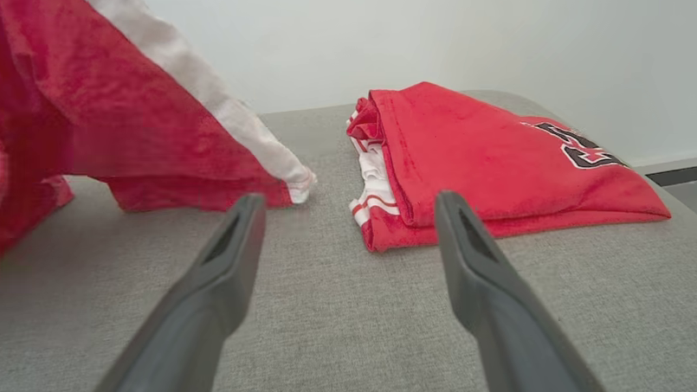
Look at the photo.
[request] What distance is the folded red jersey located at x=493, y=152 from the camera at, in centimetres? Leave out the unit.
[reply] 30.5
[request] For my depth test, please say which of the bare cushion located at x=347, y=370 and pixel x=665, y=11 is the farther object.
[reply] pixel x=665, y=11
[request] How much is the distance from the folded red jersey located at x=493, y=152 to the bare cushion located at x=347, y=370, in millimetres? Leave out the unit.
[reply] 186
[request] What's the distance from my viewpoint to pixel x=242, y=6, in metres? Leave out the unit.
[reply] 0.598
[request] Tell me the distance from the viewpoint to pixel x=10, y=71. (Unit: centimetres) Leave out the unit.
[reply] 22.4
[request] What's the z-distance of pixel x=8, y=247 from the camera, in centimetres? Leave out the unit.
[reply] 29.3
